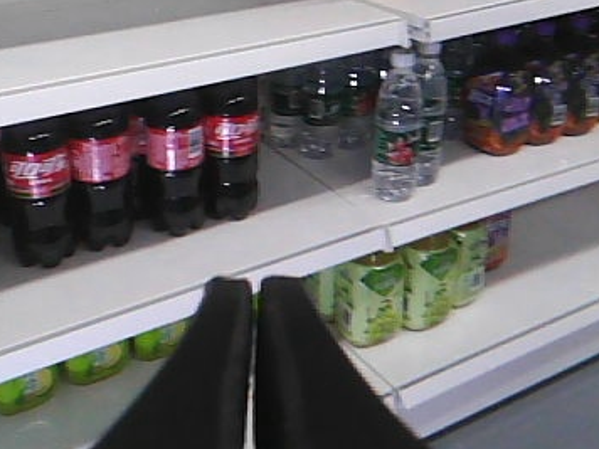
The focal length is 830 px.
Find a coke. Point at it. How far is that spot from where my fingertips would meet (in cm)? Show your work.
Where the fingertips would meet: pixel (255, 338), depth: about 12.0 cm
Coke: pixel (34, 147), depth: about 98.6 cm
Ahead = object depth - fingertip depth = 98.6 - 12.0 = 86.6 cm
Right of the fingertips: about -26.0 cm
Down from the fingertips: about -1.1 cm
Distance = sqrt(ahead^2 + right^2 + down^2) = sqrt(86.6^2 + (-26.0)^2 + (-1.1)^2) = 90.4 cm
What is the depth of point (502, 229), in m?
1.446
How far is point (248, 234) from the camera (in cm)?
113.0
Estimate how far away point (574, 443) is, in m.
1.356
